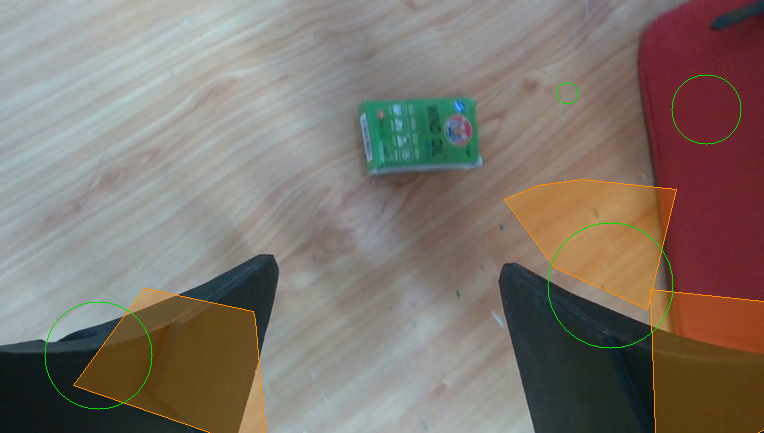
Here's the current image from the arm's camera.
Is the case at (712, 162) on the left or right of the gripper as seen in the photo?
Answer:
right
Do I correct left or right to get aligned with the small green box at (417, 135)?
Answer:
right
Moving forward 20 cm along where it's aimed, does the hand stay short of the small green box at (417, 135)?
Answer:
no
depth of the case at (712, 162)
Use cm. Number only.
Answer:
21.1
